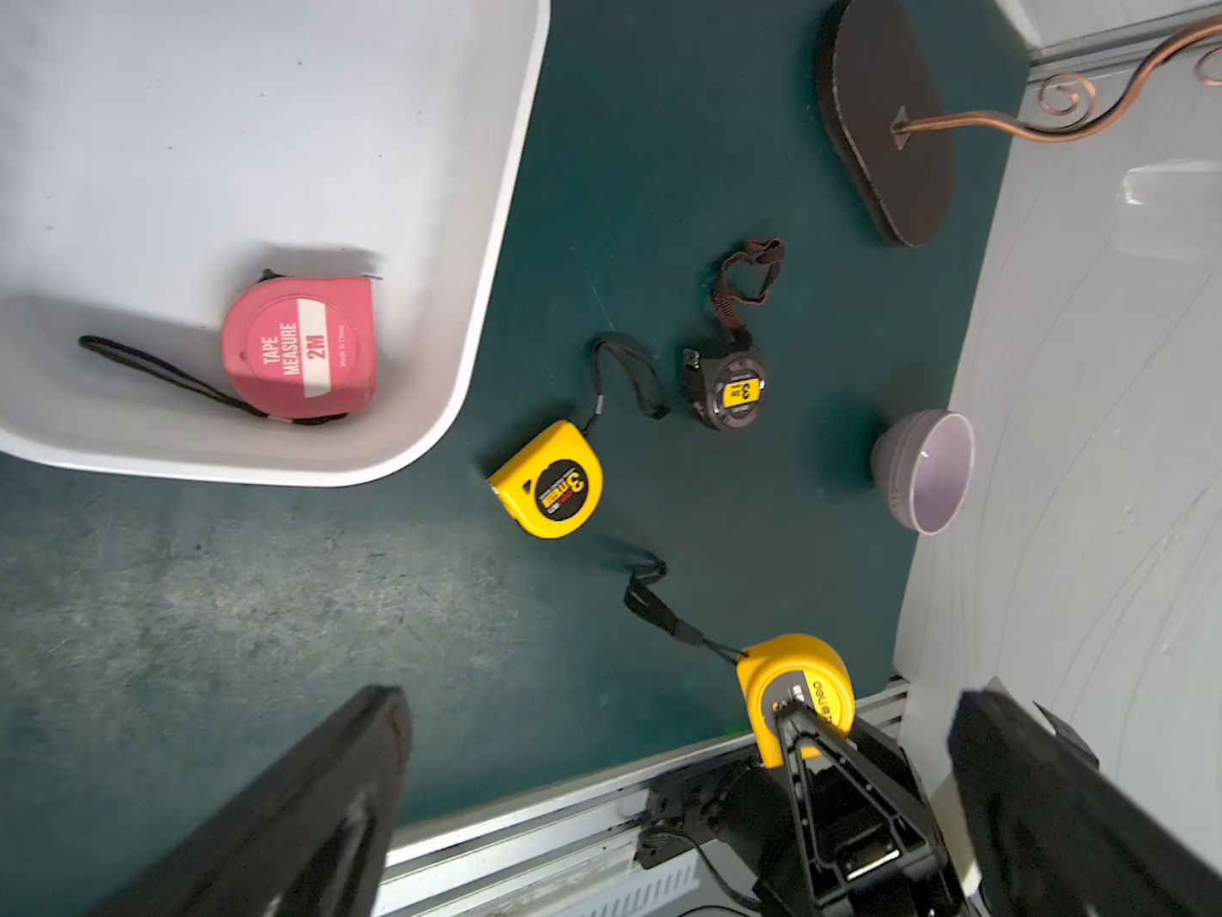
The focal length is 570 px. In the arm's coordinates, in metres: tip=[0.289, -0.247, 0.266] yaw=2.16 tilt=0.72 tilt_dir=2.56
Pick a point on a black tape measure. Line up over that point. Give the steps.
Black tape measure: at (723, 379)
Going straight down, the gripper lands at: (399, 454)
Offset right in the picture: about 0.211 m
Offset up in the picture: about 0.001 m
Picture right, in the arm's axes = (cos(yaw), sin(yaw)) = (cos(2.16), sin(2.16)) = (-0.556, 0.831)
Picture up, in the arm's axes = (-sin(yaw), cos(yaw)) = (-0.831, -0.556)
Move = offset right * picture right + offset up * picture up = 0.211 * (-0.556, 0.831) + 0.001 * (-0.831, -0.556) = (-0.118, 0.175) m
Target = tip + move = (0.289, -0.247) + (-0.118, 0.175) = (0.171, -0.072) m
Length of the move = sqrt((-0.118)^2 + 0.175^2) = 0.211 m
Lined up to begin with (within 0.02 m)? 0.211 >= 0.02, so no
